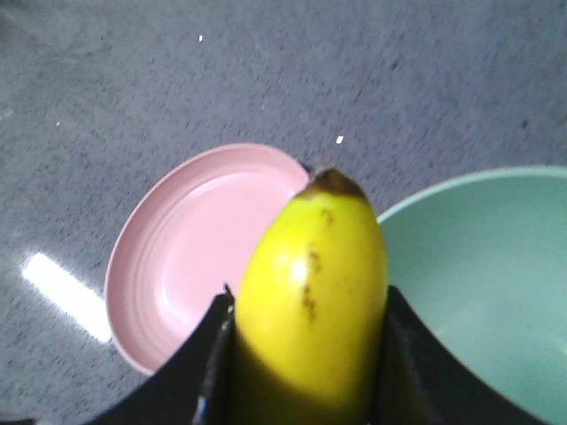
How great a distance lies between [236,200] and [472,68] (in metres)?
0.23

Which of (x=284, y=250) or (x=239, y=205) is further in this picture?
(x=239, y=205)

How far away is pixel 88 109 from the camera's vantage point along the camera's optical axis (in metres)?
0.57

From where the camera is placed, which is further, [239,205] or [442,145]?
[239,205]

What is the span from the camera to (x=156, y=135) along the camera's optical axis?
1.609 feet

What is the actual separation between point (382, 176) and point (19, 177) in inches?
18.24

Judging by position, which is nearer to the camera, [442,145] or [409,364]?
[409,364]

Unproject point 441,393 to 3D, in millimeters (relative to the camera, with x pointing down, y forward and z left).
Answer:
(30, 70, -25)

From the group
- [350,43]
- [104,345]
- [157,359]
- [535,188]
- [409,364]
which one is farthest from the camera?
[350,43]

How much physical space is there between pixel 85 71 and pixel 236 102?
0.30m

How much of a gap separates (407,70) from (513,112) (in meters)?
0.10

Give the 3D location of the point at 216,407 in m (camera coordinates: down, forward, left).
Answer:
(0.032, 0.067, 0.011)

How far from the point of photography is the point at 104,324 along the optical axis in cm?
38.0

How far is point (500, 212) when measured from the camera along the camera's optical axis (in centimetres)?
22.2

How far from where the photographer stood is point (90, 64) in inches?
25.07

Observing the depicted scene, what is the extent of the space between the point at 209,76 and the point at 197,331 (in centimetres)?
45.9

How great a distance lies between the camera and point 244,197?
1.257 feet

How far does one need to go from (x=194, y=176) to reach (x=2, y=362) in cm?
24.6

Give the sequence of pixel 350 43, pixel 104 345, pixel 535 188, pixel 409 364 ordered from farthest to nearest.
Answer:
pixel 350 43
pixel 104 345
pixel 535 188
pixel 409 364

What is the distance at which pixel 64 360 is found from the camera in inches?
14.83

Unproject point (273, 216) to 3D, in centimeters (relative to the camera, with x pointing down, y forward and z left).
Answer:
(1.1, 36.3, 1.2)

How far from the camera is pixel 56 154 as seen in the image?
547 mm

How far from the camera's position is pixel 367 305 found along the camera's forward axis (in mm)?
91
